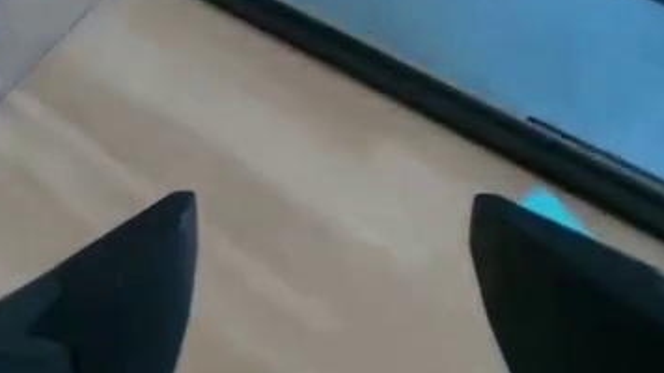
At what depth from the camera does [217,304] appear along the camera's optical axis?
348mm

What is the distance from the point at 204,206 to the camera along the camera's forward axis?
37.8 cm

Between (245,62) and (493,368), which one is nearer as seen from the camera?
(493,368)

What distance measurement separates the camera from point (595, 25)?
140.2 cm

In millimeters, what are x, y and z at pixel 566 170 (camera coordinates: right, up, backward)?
(142, 11, -384)

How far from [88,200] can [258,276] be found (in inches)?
4.85

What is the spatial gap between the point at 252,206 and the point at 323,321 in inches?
3.32

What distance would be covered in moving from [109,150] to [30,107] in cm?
7.6

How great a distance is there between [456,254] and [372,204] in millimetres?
58

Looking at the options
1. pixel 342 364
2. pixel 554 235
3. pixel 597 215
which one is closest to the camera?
pixel 554 235

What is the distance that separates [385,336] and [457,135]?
144mm

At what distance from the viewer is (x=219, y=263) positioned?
360mm

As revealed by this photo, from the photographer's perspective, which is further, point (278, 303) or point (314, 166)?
point (314, 166)

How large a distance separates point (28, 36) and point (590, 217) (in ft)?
1.38

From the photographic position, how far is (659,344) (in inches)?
2.64

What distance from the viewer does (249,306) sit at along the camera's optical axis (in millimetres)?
348

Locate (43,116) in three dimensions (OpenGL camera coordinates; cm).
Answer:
(-20.6, 5.0, -41.1)

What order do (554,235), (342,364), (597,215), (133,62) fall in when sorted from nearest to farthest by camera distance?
(554,235) < (342,364) < (597,215) < (133,62)

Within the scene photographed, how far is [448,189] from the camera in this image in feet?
1.27

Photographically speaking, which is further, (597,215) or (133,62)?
(133,62)

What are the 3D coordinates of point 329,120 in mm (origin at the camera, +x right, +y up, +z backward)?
(-3, 46, -411)

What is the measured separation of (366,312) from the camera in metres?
0.35

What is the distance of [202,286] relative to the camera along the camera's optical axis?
35.2cm
